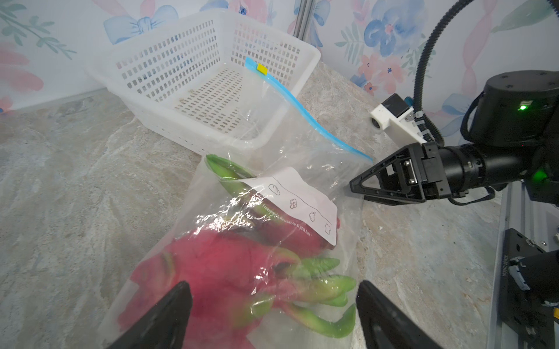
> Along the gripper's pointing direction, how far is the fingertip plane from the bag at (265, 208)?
3.5 inches.
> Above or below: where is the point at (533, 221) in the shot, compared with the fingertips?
Above.
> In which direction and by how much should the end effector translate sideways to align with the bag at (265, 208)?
Left by 0.4 inches.
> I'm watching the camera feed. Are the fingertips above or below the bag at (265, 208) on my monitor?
Below.
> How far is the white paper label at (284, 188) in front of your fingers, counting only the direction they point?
4.3 inches.
